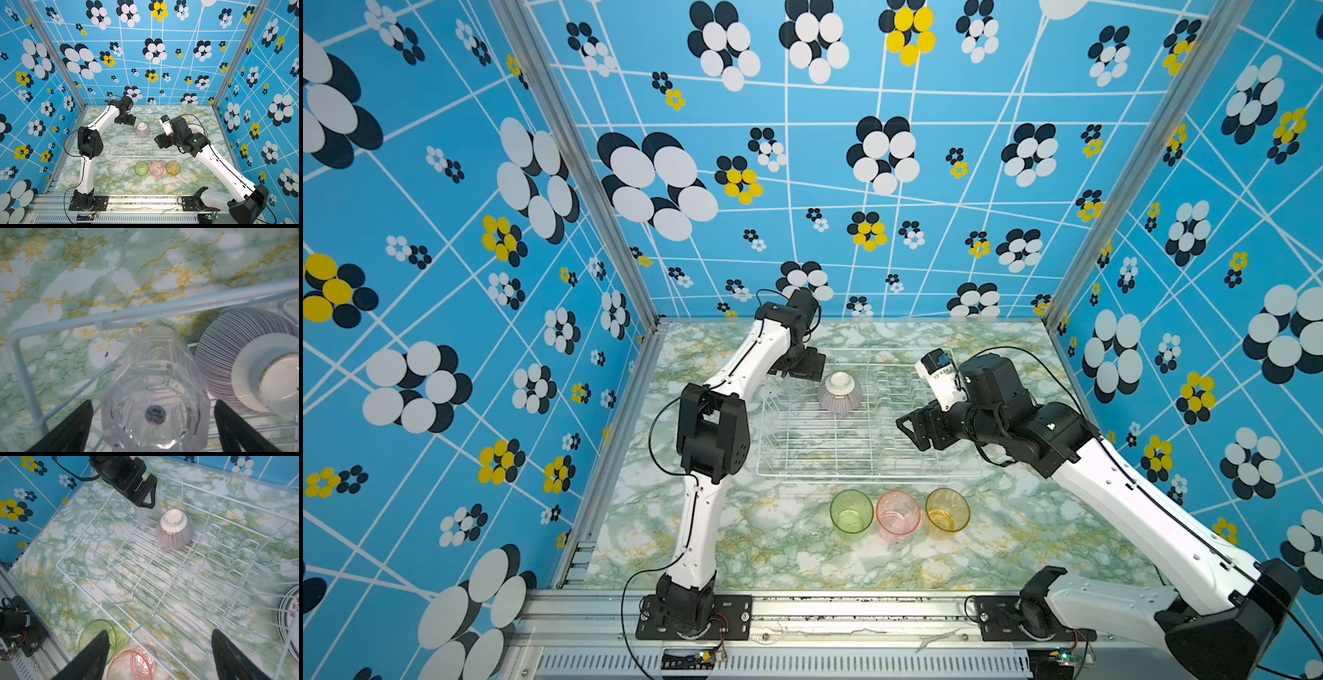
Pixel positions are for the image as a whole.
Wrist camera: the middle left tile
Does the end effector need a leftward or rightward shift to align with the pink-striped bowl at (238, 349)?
right

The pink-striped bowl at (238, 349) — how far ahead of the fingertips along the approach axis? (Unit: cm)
3.4 centimetres

